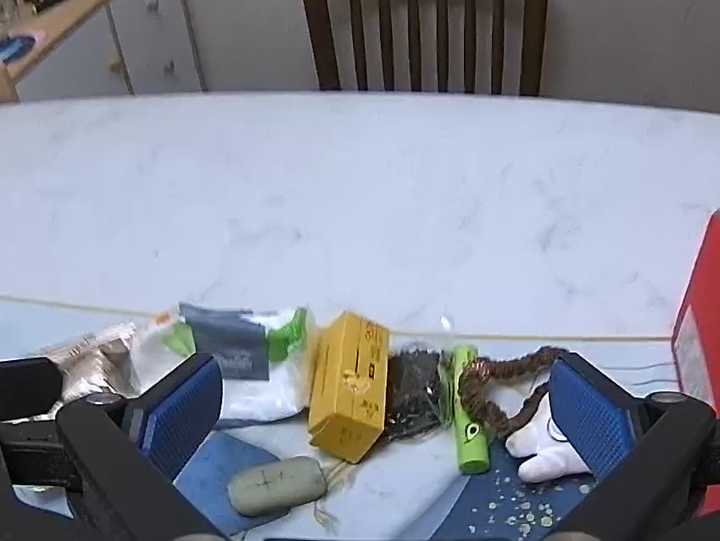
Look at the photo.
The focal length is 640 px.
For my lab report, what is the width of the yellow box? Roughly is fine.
around 40 millimetres
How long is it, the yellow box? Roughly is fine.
around 84 millimetres
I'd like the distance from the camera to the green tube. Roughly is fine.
around 321 millimetres
